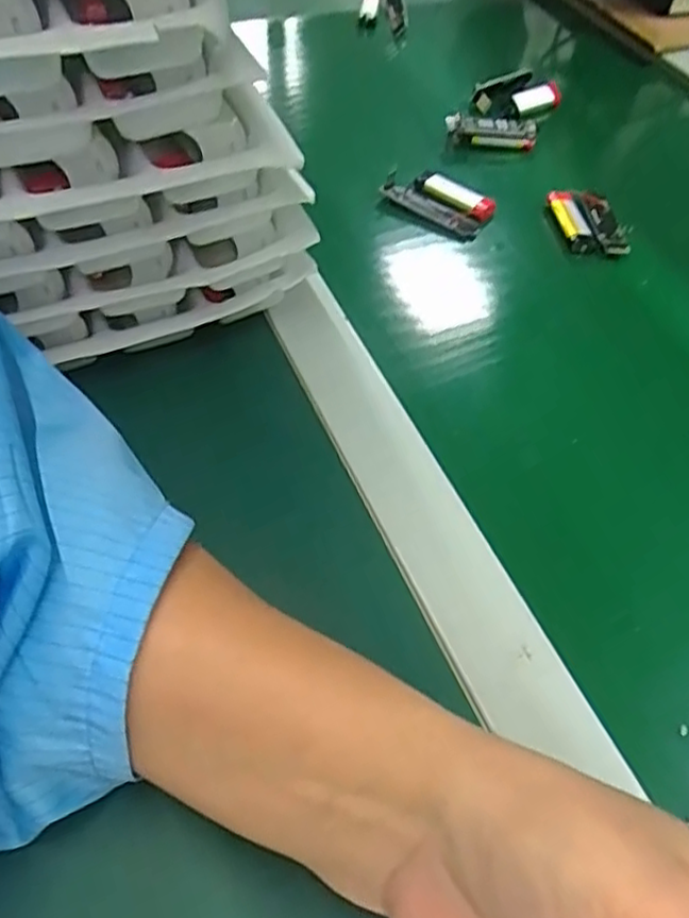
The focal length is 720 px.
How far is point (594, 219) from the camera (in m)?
0.460
